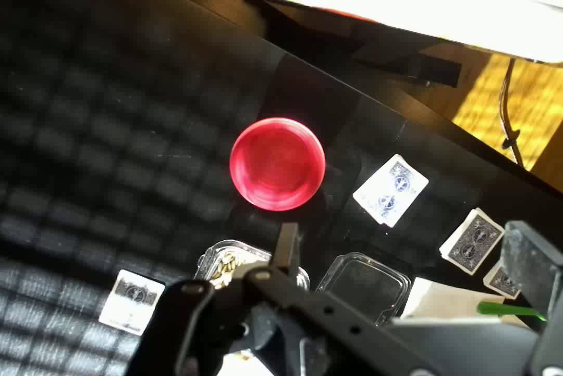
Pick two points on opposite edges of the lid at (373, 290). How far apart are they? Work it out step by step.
True size ≈ 13.6 cm
Edges: (330, 266), (402, 306)
Apparent size = sqrt((402 - 330)^2 + (306 - 266)^2) = 82 px
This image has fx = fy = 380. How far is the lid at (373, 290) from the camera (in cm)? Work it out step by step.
Depth = focal length * true size / apparent size = 380 * 13.6 / 82 = 63.0 cm
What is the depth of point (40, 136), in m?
0.501
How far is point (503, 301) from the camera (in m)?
0.630
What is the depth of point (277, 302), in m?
0.100
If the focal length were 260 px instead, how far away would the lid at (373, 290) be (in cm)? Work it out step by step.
Depth = focal length * true size / apparent size = 260 * 13.6 / 82 = 43.1 cm
